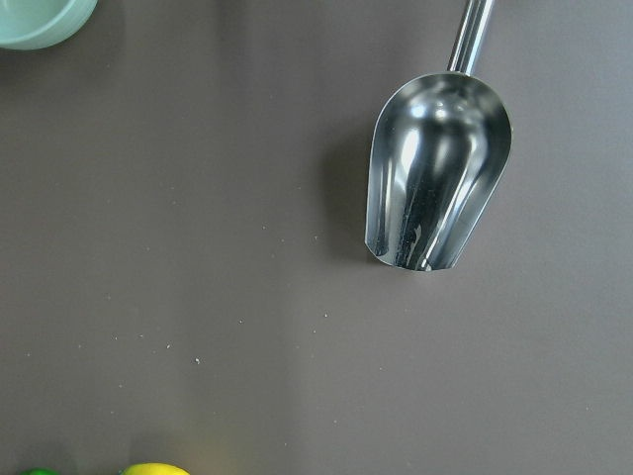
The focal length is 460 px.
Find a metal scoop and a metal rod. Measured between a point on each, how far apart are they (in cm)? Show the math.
Metal scoop: pixel (442, 134), depth ~ 34.4 cm
Metal rod: pixel (469, 40), depth ~ 31.8 cm
Offset in the image plane ~ 6.1 cm
Depth offset = 34.4 - 31.8 = 2.6 cm
Straight-line distance = sqrt(offset in the image plane**2 + depth offset**2) = sqrt(6.1**2 + 2.6**2) = 6.6 cm
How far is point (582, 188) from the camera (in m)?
0.36
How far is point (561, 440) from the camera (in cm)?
36.3
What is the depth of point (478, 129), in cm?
33.4
